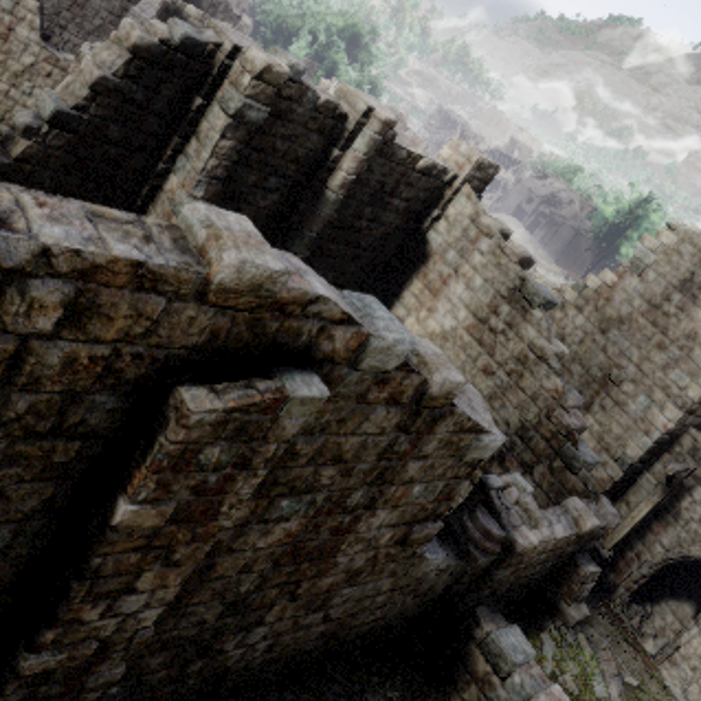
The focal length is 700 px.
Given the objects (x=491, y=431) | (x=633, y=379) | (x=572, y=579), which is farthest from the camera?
(x=633, y=379)

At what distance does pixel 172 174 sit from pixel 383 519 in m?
8.97

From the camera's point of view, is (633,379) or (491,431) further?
(633,379)

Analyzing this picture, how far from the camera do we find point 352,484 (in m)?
8.70

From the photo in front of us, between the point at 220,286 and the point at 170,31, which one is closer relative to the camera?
the point at 220,286

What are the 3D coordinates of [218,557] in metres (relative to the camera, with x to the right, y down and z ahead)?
(-1.48, 2.22, 8.07)

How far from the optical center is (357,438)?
7910 millimetres

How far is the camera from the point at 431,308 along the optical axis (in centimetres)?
2138

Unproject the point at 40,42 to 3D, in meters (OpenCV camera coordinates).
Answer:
(-9.64, -9.56, 20.15)

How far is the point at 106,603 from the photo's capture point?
21.4ft

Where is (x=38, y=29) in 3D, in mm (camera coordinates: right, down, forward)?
(-9637, -9894, 19947)

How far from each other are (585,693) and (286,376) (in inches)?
582

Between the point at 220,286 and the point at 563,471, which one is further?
the point at 563,471

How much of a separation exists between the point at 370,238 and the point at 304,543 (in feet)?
43.1

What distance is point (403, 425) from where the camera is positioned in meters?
8.32

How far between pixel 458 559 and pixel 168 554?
833 cm

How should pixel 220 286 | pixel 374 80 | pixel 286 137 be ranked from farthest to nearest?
pixel 374 80 > pixel 286 137 > pixel 220 286

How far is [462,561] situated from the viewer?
542 inches

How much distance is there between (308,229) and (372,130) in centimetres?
306

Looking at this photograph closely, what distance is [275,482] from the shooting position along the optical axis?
7586 millimetres

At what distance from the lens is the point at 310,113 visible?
1634 centimetres

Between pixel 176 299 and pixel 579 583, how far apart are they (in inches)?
631

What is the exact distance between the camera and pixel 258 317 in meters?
5.50
